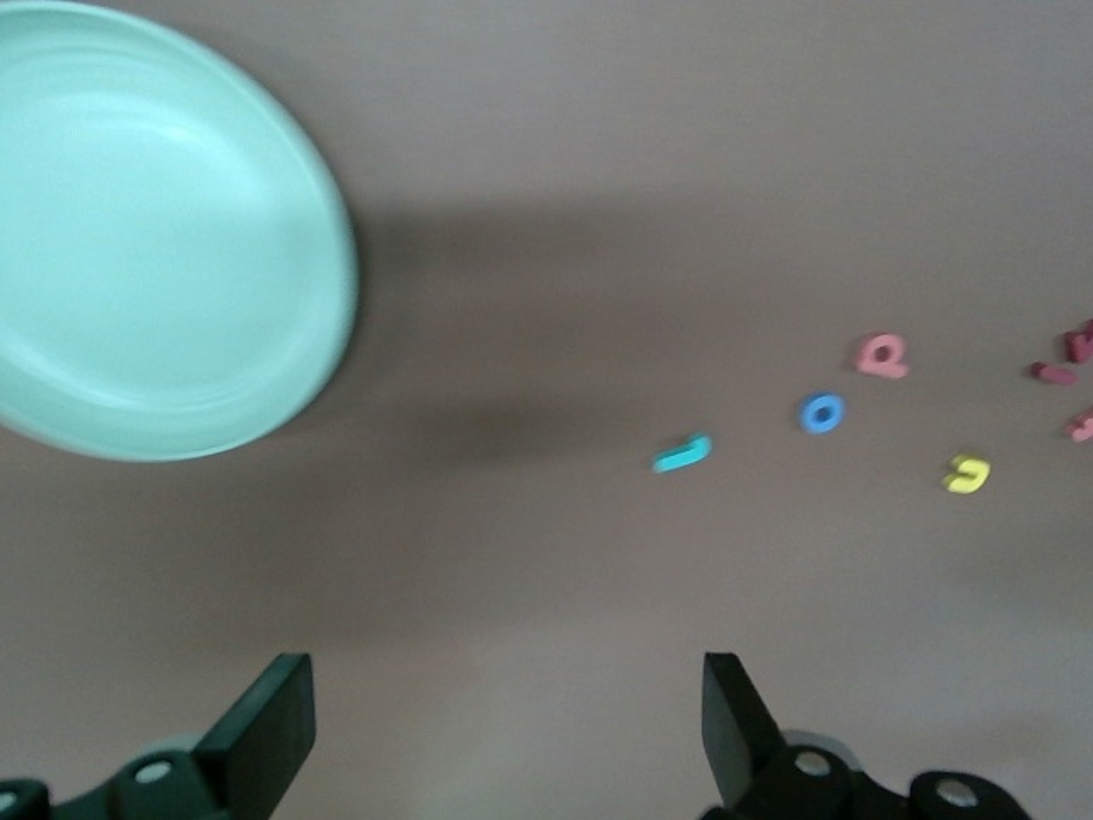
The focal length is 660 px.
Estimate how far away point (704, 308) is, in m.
0.370
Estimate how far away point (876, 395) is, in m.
0.408
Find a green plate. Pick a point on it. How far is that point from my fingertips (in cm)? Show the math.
Where the fingertips would meet: at (510, 667), depth ≈ 16.4 cm
Green plate: at (180, 269), depth ≈ 31.6 cm
Ahead = object depth - fingertip depth = 31.6 - 16.4 = 15.2 cm
Right of the fingertips ≈ -16.8 cm
Down from the fingertips ≈ -13.4 cm
Straight-line distance = sqrt(ahead^2 + right^2 + down^2) = sqrt(15.2^2 + (-16.8)^2 + (-13.4)^2) = 26.3 cm
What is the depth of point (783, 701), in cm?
51.0
